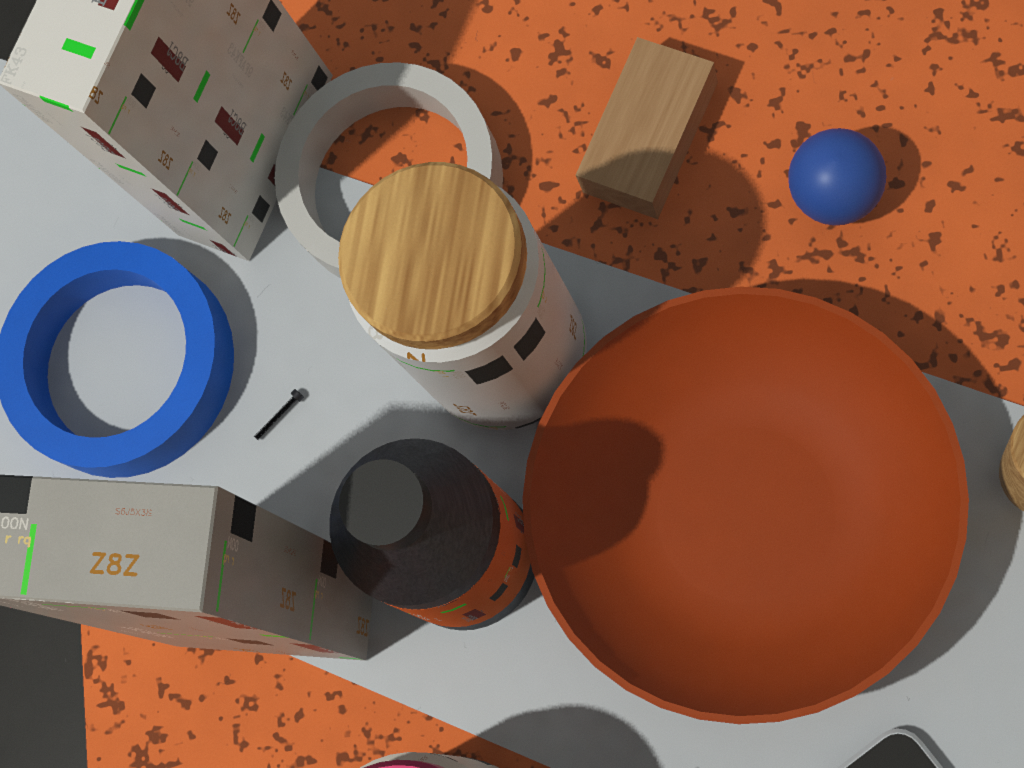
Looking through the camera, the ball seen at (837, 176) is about 674 mm away.
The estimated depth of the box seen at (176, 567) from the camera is 529 mm.
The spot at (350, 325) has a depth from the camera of 740 mm.
